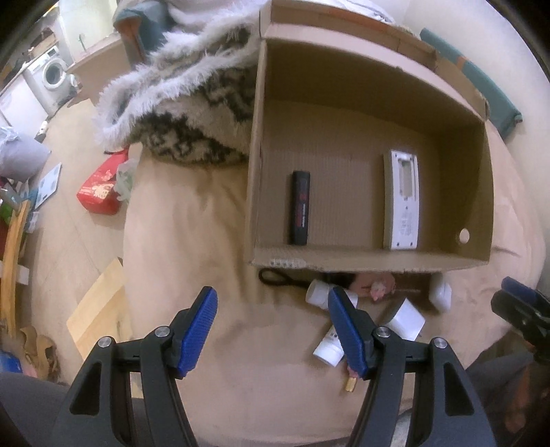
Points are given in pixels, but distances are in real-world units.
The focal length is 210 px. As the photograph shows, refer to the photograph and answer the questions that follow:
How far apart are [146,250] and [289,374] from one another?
0.664 ft

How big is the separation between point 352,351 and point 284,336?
131mm

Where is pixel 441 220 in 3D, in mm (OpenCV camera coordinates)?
(252, -19, 241)

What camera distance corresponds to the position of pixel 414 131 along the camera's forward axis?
0.765 ft

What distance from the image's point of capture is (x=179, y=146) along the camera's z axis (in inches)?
8.89

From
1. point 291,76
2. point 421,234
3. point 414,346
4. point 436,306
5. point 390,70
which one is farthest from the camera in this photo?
point 421,234

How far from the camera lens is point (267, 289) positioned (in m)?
0.205

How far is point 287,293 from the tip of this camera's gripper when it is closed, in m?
0.080

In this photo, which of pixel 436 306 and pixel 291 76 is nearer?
pixel 291 76

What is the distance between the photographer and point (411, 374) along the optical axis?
0.172m

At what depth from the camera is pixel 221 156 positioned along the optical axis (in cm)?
23.7

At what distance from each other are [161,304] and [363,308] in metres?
0.215

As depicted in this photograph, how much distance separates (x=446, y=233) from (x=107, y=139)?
1.680 feet

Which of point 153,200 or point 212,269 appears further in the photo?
point 153,200

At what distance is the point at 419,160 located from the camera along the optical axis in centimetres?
23.6

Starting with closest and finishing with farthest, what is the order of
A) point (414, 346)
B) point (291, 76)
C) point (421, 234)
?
point (414, 346), point (291, 76), point (421, 234)

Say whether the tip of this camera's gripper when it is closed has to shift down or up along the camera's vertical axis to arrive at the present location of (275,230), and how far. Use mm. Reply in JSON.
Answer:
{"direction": "up", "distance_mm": 38}

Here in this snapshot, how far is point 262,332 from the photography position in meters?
0.189

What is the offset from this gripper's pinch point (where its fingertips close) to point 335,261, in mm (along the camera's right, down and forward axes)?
(48, -13, 25)

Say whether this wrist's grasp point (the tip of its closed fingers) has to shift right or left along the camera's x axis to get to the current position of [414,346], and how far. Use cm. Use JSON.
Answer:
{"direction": "right", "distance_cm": 5.9}

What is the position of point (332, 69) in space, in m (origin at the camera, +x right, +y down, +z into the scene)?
(0.057, -0.156, 0.151)

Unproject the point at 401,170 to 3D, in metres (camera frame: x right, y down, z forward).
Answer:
(0.158, -0.078, 0.218)

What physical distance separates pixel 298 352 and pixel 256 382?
0.052 m

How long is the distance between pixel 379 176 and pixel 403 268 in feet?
0.452

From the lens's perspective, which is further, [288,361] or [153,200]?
[153,200]

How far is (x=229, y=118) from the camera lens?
204mm

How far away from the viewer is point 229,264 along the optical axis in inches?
8.27
